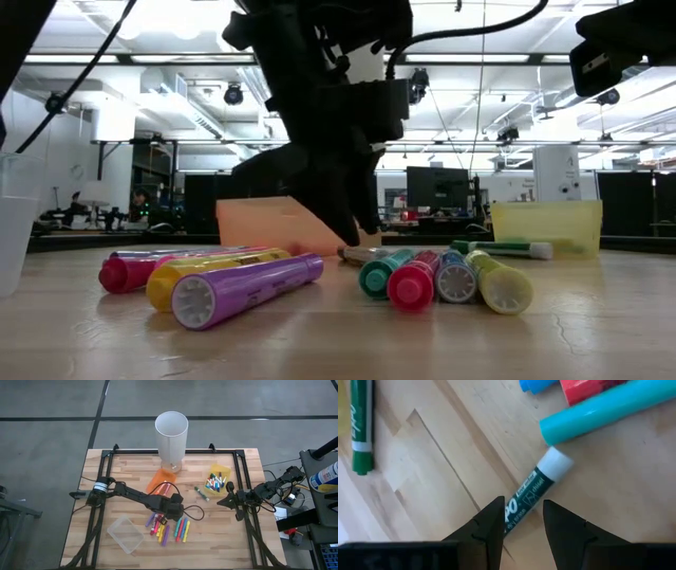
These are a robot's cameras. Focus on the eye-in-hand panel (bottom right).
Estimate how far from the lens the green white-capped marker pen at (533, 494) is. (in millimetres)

Estimated at 119 mm.

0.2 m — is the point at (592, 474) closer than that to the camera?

yes

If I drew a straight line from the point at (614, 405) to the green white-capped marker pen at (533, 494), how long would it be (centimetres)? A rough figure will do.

They're about 7 cm apart.

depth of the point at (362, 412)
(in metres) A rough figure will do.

Estimated at 0.18 m.

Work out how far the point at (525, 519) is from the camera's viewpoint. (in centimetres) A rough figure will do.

Roughly 14 cm from the viewpoint.

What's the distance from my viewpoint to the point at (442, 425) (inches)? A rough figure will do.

It's about 6 in away.

